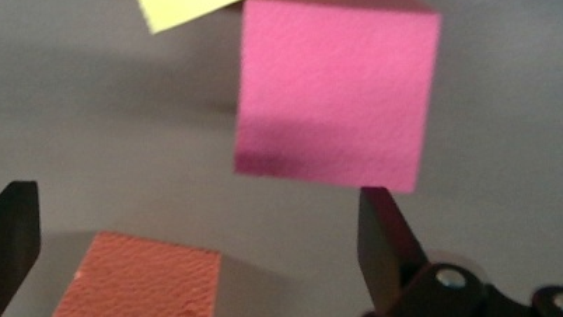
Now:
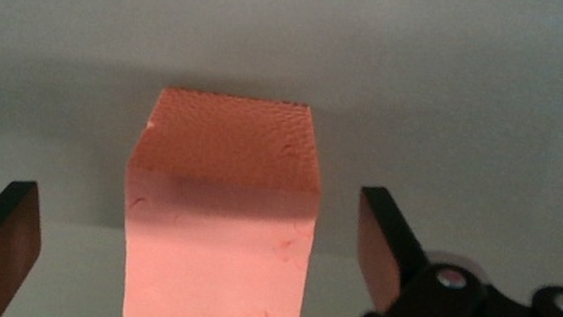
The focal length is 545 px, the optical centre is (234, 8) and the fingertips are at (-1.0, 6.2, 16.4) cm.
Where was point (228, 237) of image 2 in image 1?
out of view
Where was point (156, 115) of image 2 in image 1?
[85, 265]
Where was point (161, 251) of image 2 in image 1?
out of view
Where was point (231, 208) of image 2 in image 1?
out of view
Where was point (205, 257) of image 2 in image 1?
out of view
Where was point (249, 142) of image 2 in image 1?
[157, 298]
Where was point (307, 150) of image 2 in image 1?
[204, 306]
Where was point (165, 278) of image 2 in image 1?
out of view
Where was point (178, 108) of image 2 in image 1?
[106, 257]
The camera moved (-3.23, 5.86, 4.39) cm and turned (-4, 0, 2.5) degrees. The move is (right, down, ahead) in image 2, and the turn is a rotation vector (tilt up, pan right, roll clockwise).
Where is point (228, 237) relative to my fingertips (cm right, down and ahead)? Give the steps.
In image 1: out of view, so can't triangulate
Depth: about 16.7 cm
Right of the camera = (x - centre x) * depth / focal length = (228 - 234) * 16.7 / 545 = -0.2 cm
Down from the camera = (y - centre y) * depth / focal length = (237 - 8) * 16.7 / 545 = 7.0 cm
Offset = (right, down, depth) - fingertips = (-0.2, 7.0, 16.7) - (-1.0, 6.2, 16.4) = (0.8, 0.8, 0.3) cm
Would the fingertips close on that exact spot? yes
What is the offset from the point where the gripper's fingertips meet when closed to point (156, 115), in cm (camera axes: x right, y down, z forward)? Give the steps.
In image 1: (85, 265)
Lens distortion: small
With the camera's turn undone = (85, 265) rotated by (4, 0, -2.5) degrees = (100, 226)
Parallax in y = 226 - 115 = 111 px
Pixels from centre = 226 - 8 = 218 px
Depth = (focal length * move down - pixels from centre * move ahead) / parallax = (545 * 5.86 - 218 * 4.39) / 111 = (3193.7 - 957.02) / 111 = 2236.68 / 111 = 20.2 cm
Right of the camera = (x - centre x) * depth / focal length = (156 - 234) * 20.2 / 545 = -2.9 cm
Down from the camera = (y - centre y) * depth / focal length = (115 - 8) * 20.2 / 545 = 4.0 cm
Offset = (right, down, depth) - fingertips = (-2.9, 4.0, 20.2) - (-1.0, 6.2, 16.4) = (-1.9, -2.2, 3.8) cm
Would the fingertips close on that exact spot? no
